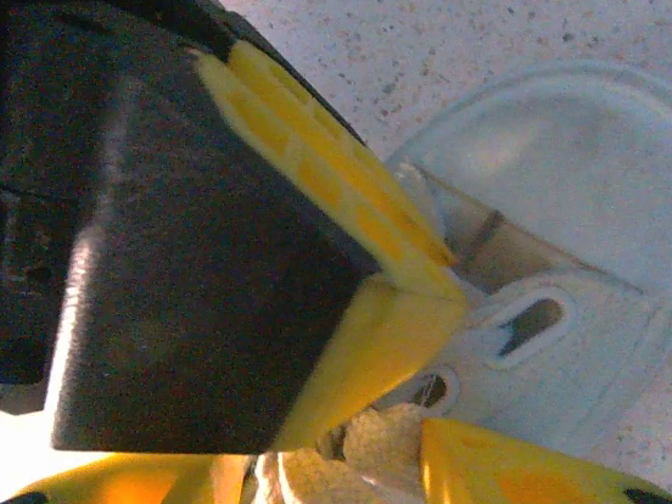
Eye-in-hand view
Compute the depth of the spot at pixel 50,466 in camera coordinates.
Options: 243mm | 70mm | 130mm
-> 243mm
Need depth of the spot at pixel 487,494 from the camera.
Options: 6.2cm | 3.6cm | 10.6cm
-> 6.2cm
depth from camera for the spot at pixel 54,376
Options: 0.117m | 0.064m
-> 0.064m
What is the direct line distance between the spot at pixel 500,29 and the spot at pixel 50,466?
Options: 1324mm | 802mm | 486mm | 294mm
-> 294mm
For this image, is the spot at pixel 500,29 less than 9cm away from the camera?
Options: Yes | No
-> No
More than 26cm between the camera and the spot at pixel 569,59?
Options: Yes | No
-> No
